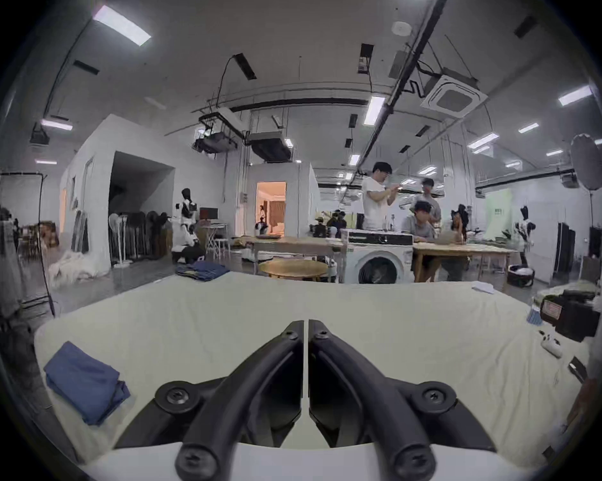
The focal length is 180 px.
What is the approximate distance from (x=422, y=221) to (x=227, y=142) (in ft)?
18.30

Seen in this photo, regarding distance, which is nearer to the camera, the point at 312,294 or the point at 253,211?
the point at 312,294

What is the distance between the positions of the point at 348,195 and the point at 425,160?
402.3 cm

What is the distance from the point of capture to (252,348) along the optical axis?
0.40 meters

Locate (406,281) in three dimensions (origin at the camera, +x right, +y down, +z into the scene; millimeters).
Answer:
(919, 353, 1390)

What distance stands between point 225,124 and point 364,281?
4.97m

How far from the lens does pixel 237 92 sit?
3727mm

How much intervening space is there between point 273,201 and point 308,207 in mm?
1337

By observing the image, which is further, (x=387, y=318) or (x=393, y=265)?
(x=393, y=265)

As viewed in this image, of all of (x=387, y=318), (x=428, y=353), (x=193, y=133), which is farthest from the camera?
(x=193, y=133)

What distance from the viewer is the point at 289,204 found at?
250.38 inches

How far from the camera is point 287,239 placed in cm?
175.6

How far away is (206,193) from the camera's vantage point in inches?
206.02

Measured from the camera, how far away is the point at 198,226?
4300 mm

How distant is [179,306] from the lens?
0.55 metres

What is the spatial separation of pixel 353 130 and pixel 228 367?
8.68 metres

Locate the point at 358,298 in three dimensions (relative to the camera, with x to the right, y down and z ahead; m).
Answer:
(0.255, 0.261, 0.759)

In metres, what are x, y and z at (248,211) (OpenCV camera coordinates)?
(-1.943, -1.064, 6.500)

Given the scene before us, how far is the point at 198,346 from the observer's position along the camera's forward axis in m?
0.37

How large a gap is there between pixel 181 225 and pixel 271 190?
393.9 centimetres

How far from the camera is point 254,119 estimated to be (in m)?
5.54

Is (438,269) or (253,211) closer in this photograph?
(438,269)

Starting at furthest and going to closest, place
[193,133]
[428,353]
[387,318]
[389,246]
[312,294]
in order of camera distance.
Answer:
[193,133], [389,246], [312,294], [387,318], [428,353]
